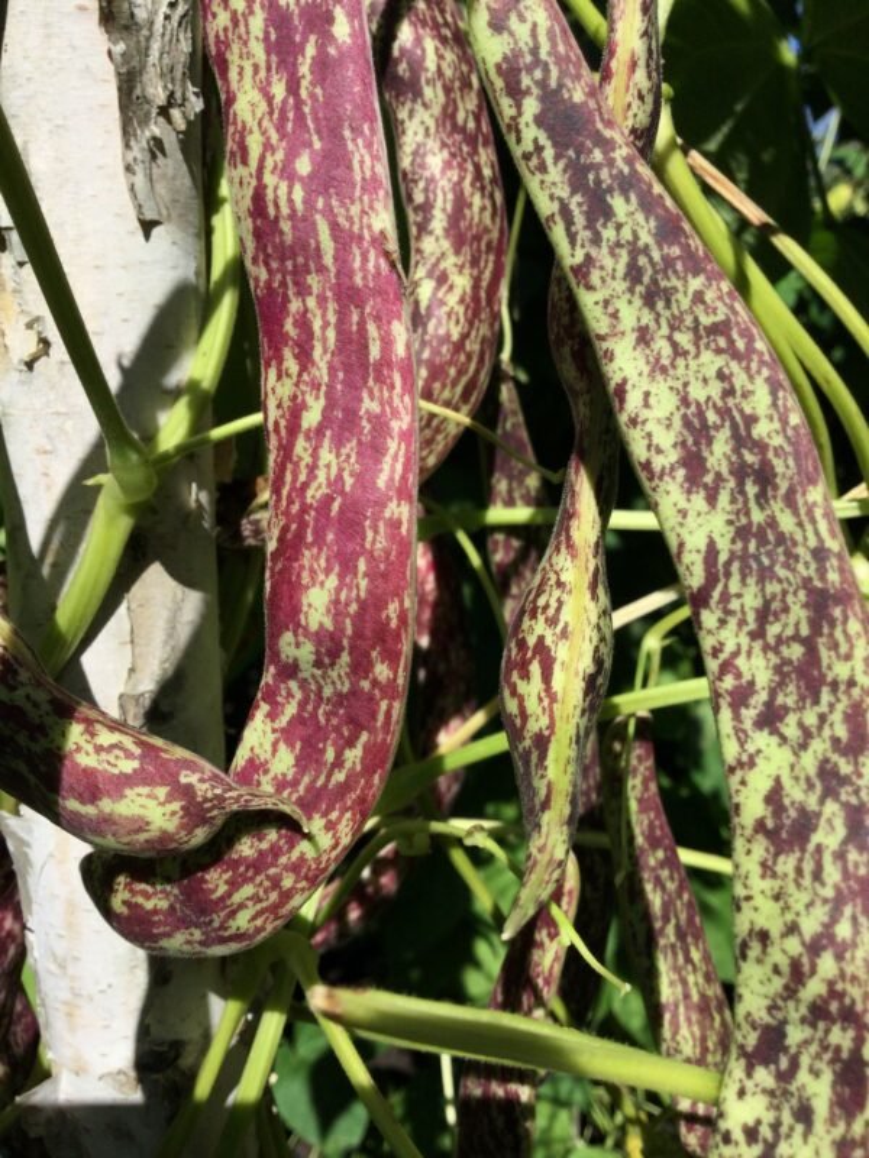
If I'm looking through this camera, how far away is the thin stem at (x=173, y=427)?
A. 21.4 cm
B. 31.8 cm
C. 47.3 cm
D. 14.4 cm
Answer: B
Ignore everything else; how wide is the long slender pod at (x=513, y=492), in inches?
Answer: 0.5 in
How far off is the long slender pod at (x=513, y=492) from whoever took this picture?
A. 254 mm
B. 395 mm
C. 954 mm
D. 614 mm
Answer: B
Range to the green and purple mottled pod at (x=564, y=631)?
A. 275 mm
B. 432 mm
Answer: A
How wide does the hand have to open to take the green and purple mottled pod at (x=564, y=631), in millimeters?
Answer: 14 mm
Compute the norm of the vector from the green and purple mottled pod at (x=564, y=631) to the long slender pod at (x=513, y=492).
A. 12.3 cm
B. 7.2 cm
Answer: A
